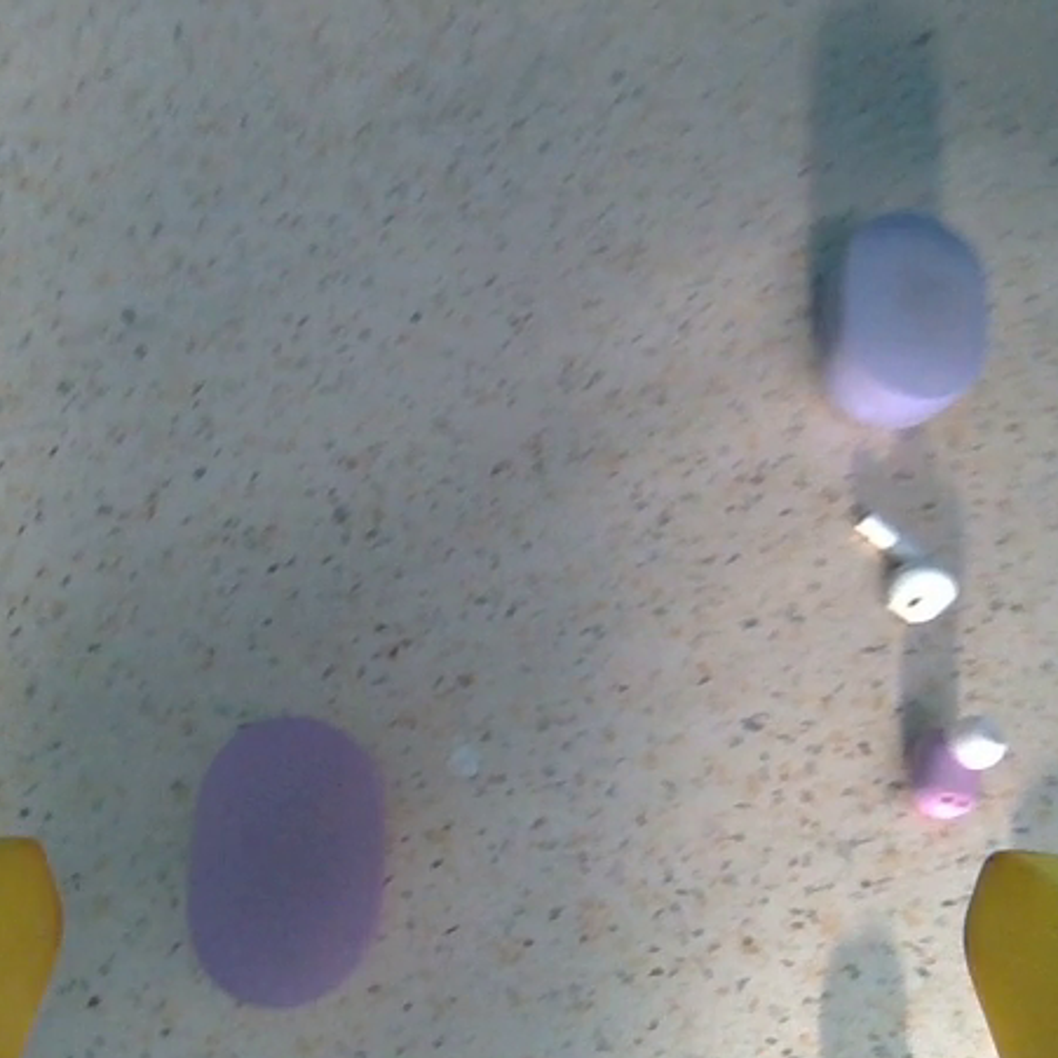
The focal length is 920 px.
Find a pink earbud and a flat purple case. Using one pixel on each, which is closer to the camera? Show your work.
Pink earbud: pixel (946, 777), depth: about 21.4 cm
Flat purple case: pixel (287, 862), depth: about 18.9 cm
Comparison: 18.9 < 21.4
Closer to the camera: flat purple case
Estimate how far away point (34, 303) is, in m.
0.253
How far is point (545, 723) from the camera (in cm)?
22.7
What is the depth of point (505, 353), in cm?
25.8
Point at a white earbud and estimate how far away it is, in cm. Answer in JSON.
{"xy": [911, 580], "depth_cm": 23.3}
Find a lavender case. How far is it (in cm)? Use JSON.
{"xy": [904, 317], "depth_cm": 23.9}
